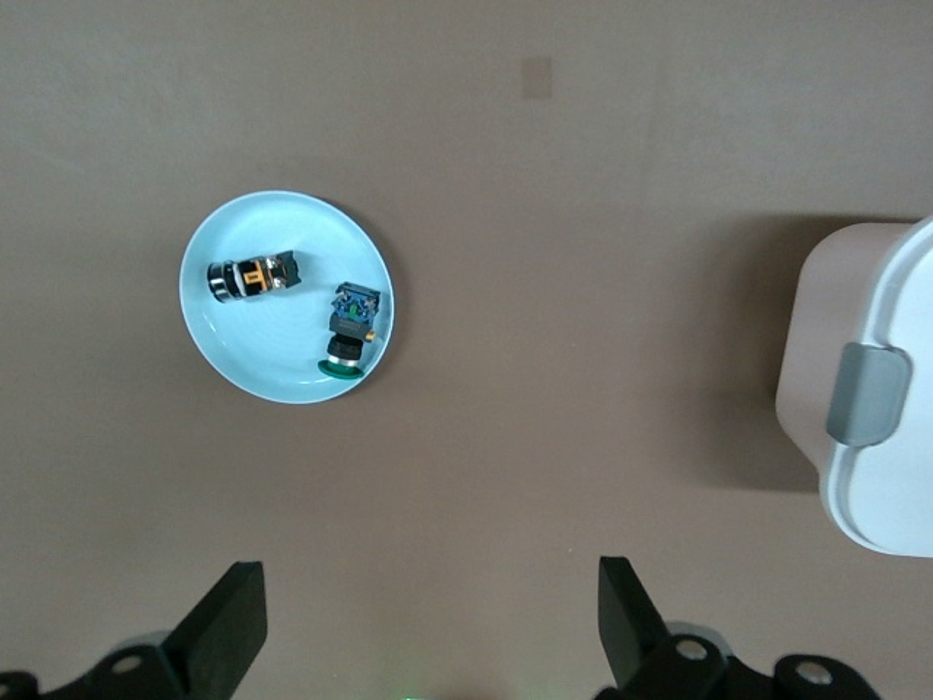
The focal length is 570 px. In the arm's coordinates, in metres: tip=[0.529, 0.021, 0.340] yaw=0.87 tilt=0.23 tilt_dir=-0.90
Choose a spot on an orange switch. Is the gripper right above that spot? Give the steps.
Orange switch: pixel (251, 274)
Going straight down, the gripper lands at: (477, 304)
Error right in the picture ≈ -0.181 m
Error up in the picture ≈ 0.034 m
Picture right, in the arm's axes = (cos(yaw), sin(yaw)) = (cos(0.87), sin(0.87)) = (0.645, 0.764)
Picture up, in the arm's axes = (-sin(yaw), cos(yaw)) = (-0.764, 0.645)
Move = error right × picture right + error up × picture up = -0.181 × (0.645, 0.764) + 0.034 × (-0.764, 0.645) = (-0.143, -0.116) m
Goal = tip + move = (0.529, 0.021) + (-0.143, -0.116) = (0.386, -0.095) m
Distance to move = √((-0.143)² + (-0.116)²) = 0.184 m
Lined up (within 0.02 m)? 0.184 ≥ 0.02, so no
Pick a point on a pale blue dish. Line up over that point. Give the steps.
Pale blue dish: pixel (254, 372)
Going straight down, the gripper lands at: (477, 304)
Error right in the picture ≈ -0.204 m
Error up in the picture ≈ -0.059 m
Picture right, in the arm's axes = (cos(yaw), sin(yaw)) = (cos(0.87), sin(0.87)) = (0.645, 0.764)
Picture up, in the arm's axes = (-sin(yaw), cos(yaw)) = (-0.764, 0.645)
Move = error right × picture right + error up × picture up = -0.204 × (0.645, 0.764) + (-0.059) × (-0.764, 0.645) = (-0.087, -0.194) m
Goal = tip + move = (0.529, 0.021) + (-0.087, -0.194) = (0.442, -0.173) m
Distance to move = √((-0.087)² + (-0.194)²) = 0.213 m
Lined up to begin with (within 0.02 m)? 0.213 ≥ 0.02, so no
